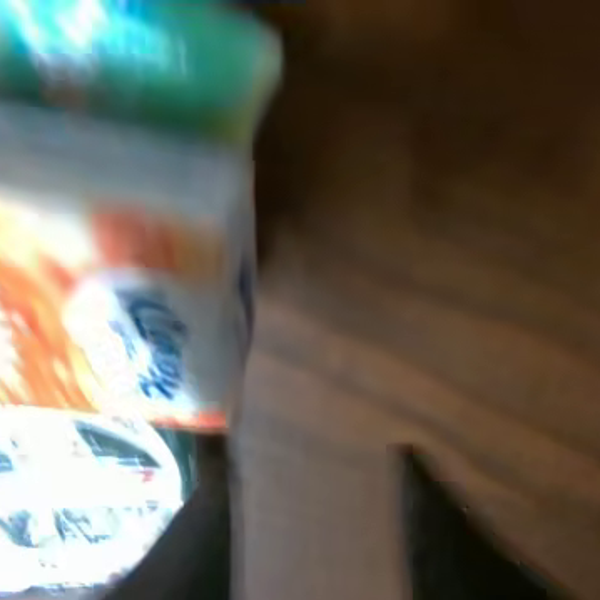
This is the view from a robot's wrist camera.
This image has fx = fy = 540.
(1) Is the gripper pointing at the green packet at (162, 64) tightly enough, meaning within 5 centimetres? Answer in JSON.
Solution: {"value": false}
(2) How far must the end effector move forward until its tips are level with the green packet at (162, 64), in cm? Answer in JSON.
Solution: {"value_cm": 3.2}
